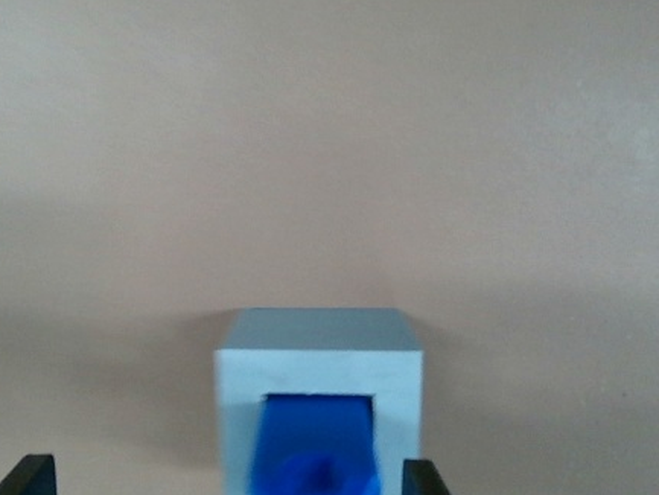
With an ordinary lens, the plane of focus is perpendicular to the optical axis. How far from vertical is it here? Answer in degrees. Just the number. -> 82
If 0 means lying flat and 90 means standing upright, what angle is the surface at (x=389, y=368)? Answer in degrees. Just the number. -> 4
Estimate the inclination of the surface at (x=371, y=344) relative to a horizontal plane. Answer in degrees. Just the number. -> 88
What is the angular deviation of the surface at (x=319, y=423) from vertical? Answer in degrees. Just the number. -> 4
